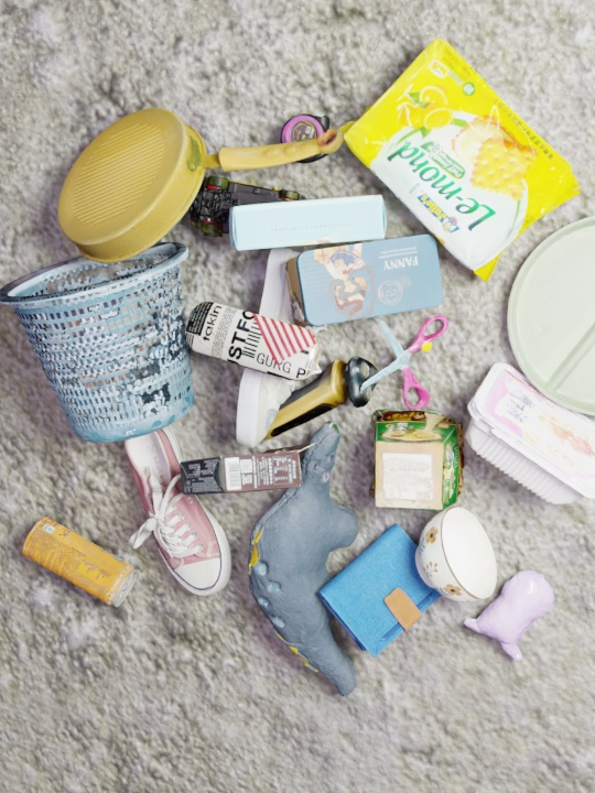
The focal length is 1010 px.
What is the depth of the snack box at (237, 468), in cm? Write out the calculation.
Edges: (180, 480), (301, 466)
Real size across the line of sight ≈ 14.4 cm
Size in the image = √((301 - 180)² + (480 - 466)²) = 122 px
Depth = focal length · real size / size in the image = 1010 · 14.4 / 122 = 119.2 cm
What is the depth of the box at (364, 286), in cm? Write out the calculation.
Edges: (290, 294), (440, 269)
Real size across the line of sight ≈ 17.4 cm
Size in the image = √((440 - 290)² + (294 - 269)²) = 152 px
Depth = focal length · real size / size in the image = 1010 · 17.4 / 152 = 115.6 cm
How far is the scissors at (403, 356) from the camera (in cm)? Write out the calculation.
Edges: (434, 314), (411, 409)
Real size across the line of sight ≈ 11.5 cm
Size in the image = √((434 - 411)² + (409 - 314)²) = 98 px
Depth = focal length · real size / size in the image = 1010 · 11.5 / 98 = 118.5 cm
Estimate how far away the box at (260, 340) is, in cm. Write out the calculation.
Edges: (186, 323), (316, 359)
Real size across the line of sight ≈ 15.2 cm
Size in the image = √((316 - 186)² + (359 - 323)²) = 135 px
Depth = focal length · real size / size in the image = 1010 · 15.2 / 135 = 113.7 cm
